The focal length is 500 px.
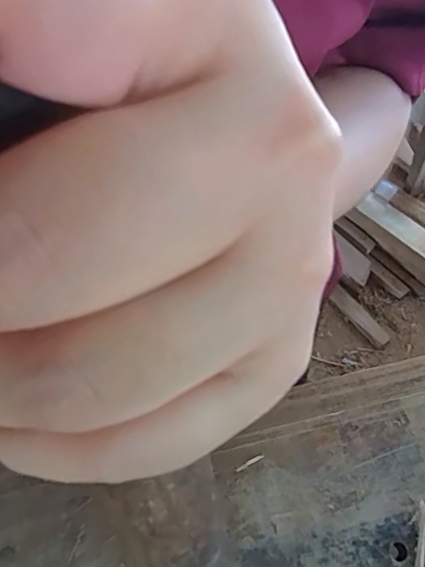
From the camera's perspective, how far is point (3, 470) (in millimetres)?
371

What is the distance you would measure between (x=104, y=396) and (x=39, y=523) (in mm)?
312

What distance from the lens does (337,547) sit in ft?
1.006

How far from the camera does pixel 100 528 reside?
32.7cm

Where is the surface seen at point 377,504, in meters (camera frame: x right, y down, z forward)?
(0.107, 0.145, 0.316)

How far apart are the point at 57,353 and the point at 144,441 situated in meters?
0.022

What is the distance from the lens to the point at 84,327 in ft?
0.223

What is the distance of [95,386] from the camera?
68mm

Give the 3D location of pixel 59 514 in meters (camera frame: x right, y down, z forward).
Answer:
(-0.100, 0.154, 0.331)

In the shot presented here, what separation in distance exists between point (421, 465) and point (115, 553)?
209 mm

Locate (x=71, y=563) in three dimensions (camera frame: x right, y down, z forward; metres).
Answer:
(-0.089, 0.178, 0.315)

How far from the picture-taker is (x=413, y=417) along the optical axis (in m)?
0.345

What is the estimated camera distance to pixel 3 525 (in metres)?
0.332

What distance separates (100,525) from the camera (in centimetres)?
32.9

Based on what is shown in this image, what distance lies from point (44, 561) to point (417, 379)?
0.949 ft

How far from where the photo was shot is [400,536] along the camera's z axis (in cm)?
30.5

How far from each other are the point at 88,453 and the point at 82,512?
292 millimetres
